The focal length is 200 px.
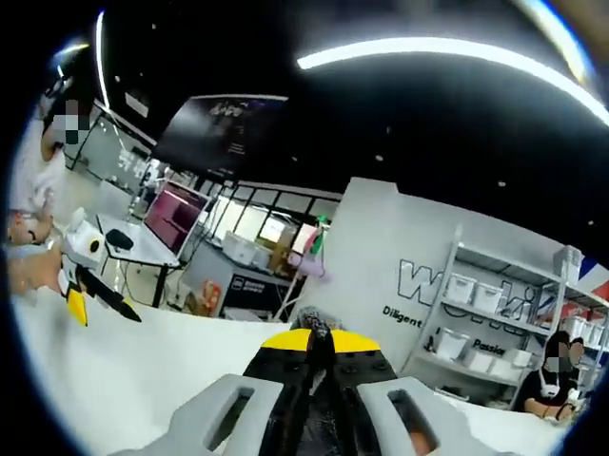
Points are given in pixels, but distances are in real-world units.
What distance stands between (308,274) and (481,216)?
252.2 cm

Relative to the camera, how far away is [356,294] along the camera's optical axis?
2.494 metres

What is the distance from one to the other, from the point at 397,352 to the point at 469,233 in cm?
181.6

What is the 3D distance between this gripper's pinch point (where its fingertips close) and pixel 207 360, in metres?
0.433

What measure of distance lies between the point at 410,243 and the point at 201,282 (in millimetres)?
2748

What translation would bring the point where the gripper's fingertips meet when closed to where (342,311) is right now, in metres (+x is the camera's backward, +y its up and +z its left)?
(-2.354, -0.910, -0.334)

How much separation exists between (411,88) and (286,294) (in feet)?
8.942

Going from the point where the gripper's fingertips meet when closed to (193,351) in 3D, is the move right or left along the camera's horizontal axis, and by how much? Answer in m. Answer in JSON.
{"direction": "left", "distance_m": 0.308}

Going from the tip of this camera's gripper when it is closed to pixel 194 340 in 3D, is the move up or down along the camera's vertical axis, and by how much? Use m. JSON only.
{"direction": "down", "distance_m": 0.221}

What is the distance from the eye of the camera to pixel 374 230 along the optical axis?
105.49 inches

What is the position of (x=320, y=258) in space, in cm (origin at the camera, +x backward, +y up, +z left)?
(-252.2, -27.6, -5.9)

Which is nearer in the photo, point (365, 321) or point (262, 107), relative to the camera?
point (262, 107)

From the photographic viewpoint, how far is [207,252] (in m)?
2.305

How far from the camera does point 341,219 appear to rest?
2.893 meters

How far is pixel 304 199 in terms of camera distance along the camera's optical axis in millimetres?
4276

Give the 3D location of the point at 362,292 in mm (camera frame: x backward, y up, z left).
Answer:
(-2484, -712, -599)

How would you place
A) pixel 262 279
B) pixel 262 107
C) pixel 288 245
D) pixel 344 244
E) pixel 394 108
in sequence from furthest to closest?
1. pixel 288 245
2. pixel 344 244
3. pixel 262 279
4. pixel 394 108
5. pixel 262 107

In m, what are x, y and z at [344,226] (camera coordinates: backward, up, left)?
(-2.844, 0.147, -0.418)

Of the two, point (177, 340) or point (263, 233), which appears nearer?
point (177, 340)

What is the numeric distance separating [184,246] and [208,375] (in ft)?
1.323

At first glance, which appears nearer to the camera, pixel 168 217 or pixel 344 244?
pixel 168 217

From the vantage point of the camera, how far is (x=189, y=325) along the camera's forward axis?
469 millimetres

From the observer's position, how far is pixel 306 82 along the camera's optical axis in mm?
1821

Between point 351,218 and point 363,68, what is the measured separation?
198.9cm

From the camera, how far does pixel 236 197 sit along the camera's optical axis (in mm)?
5698

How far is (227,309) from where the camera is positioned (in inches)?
78.46

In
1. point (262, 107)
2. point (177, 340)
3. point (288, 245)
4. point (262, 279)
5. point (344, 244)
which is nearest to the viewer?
point (177, 340)
